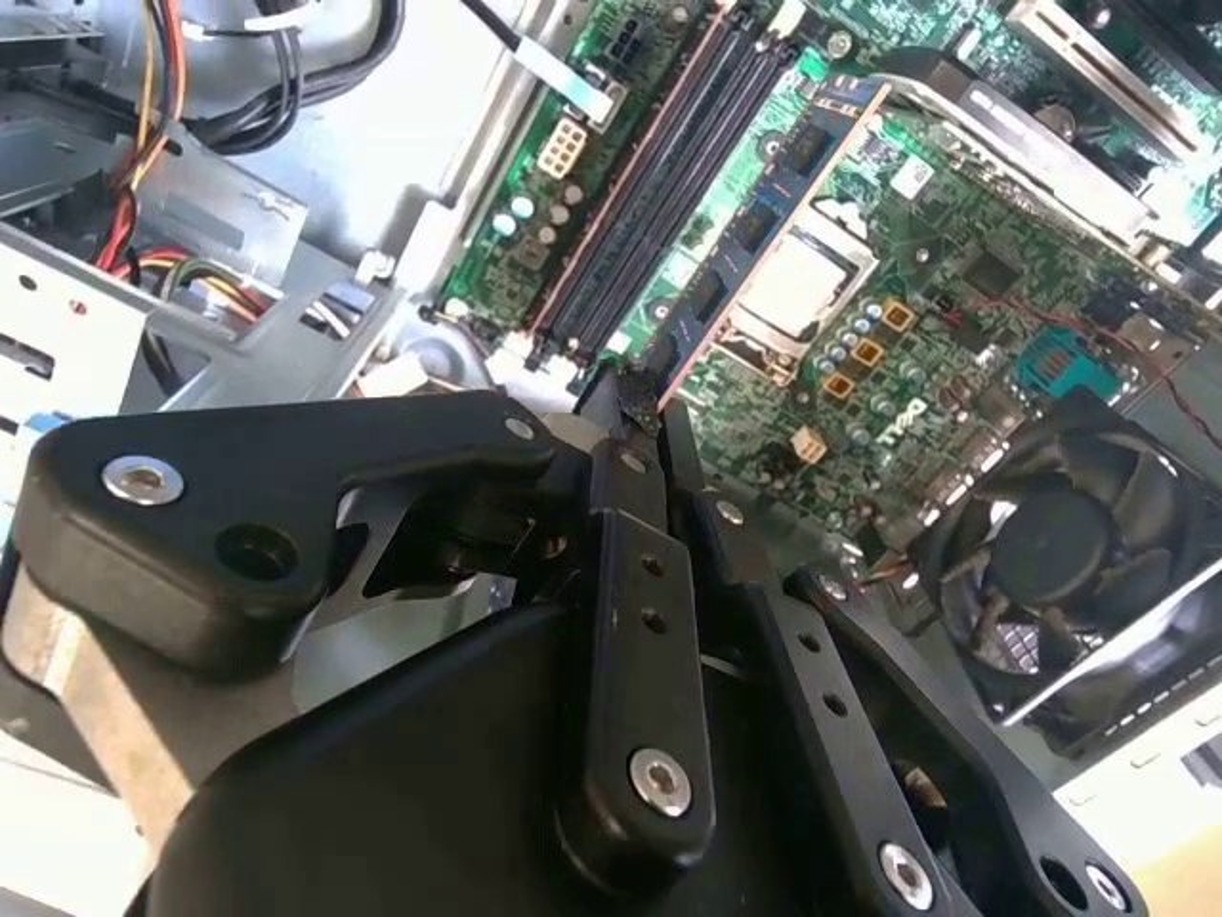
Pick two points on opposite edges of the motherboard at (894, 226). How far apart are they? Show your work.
Actual span ≈ 25.1 cm
Opposite edges: (573, 51), (1161, 372)
Apparent span = √((1161 - 573)² + (372 - 51)²) = 670 px
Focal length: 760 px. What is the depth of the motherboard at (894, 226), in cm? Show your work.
Distance = focal length × actual span / apparent span = 760 × 25.1 / 670 = 28.5 cm
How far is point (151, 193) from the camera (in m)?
0.25
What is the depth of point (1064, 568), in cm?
24.6
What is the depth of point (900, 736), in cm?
9.8
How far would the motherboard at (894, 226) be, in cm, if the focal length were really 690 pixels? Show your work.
Distance = focal length × actual span / apparent span = 690 × 25.1 / 670 = 25.8 cm
